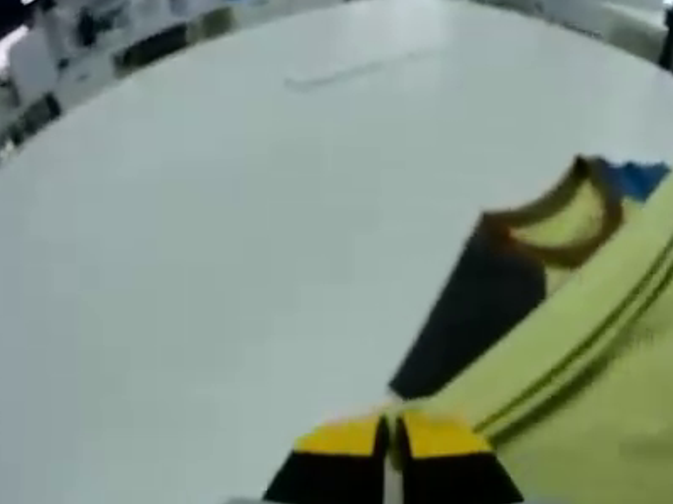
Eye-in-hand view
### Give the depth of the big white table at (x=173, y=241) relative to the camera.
The big white table at (x=173, y=241) sits about 254 mm away.

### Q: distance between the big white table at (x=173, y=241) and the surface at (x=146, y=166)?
About 151 mm.

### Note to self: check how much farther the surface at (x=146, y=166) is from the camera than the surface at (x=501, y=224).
Roughly 141 mm.

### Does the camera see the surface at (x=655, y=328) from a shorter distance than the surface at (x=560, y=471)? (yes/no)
no

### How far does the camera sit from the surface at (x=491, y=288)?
180 mm.

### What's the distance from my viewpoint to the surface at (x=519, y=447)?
Maybe 114 mm.

